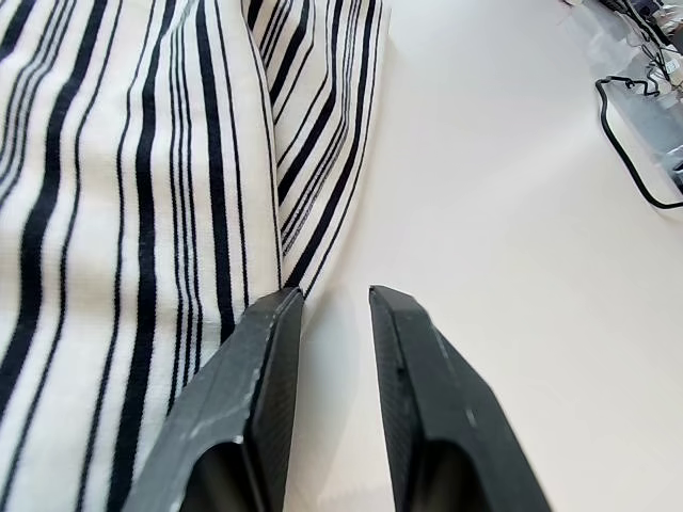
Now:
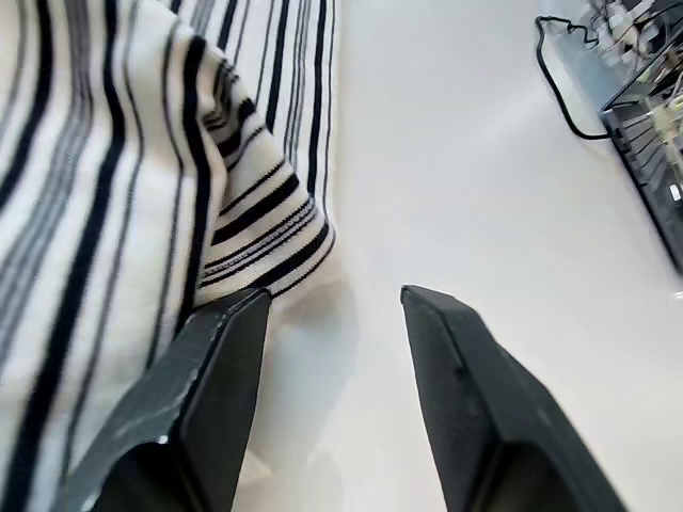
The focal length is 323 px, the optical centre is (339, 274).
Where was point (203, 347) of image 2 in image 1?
on the gripper
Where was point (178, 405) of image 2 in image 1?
on the gripper
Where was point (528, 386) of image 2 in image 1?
on the gripper
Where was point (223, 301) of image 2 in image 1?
on the gripper
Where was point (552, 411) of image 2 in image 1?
on the gripper
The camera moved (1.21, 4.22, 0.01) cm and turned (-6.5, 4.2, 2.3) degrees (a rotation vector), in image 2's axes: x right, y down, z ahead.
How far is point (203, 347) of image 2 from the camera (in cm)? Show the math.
Same point in image 1: it moves with the camera, so can't triangulate
Depth by eye ≈ 6.3 cm
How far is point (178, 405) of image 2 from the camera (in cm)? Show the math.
Same point in image 1: it moves with the camera, so can't triangulate
Depth by eye ≈ 5.4 cm
